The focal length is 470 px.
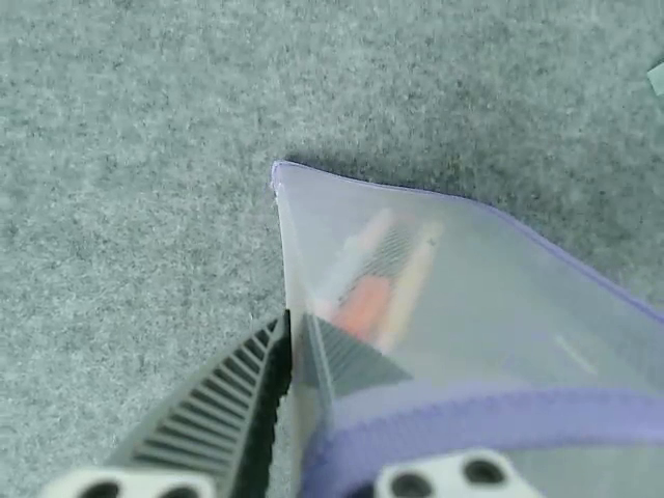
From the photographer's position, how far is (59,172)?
27.0 cm

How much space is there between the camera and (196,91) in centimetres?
27.4

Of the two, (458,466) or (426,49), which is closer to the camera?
(458,466)

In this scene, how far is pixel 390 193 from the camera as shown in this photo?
27.1cm

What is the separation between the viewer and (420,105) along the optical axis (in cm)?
27.8

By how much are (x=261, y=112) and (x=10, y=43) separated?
0.497 ft

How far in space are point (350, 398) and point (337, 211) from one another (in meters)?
0.157

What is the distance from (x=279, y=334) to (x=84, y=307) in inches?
7.50

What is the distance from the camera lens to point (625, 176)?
281 mm

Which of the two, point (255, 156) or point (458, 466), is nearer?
point (458, 466)

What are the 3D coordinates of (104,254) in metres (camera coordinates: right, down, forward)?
(-0.130, 0.003, 0.270)

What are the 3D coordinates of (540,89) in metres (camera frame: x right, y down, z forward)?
(0.125, -0.095, 0.280)

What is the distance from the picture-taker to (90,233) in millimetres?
270

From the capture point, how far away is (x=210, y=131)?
0.896 ft

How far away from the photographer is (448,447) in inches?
3.35

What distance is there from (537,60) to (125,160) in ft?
0.820
